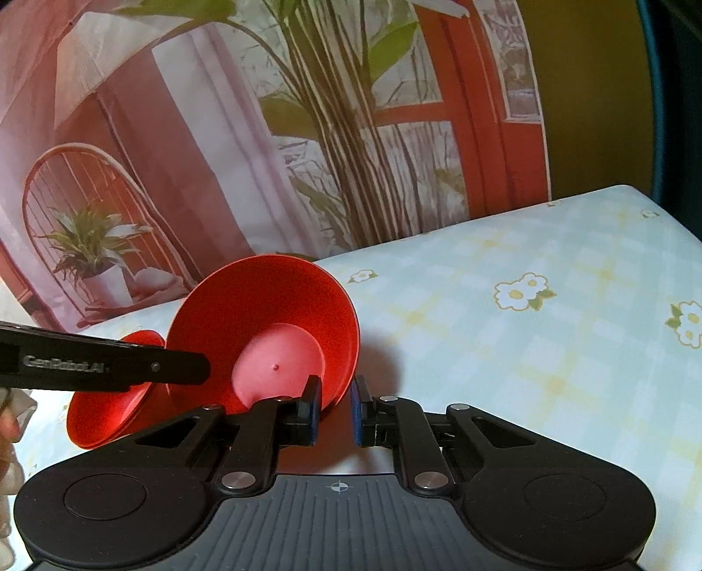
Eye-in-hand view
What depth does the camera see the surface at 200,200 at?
Around 399 mm.
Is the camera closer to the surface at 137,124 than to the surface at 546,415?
No
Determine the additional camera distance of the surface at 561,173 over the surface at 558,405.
Around 150 mm, I think.
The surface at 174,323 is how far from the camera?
Estimated at 176 mm.
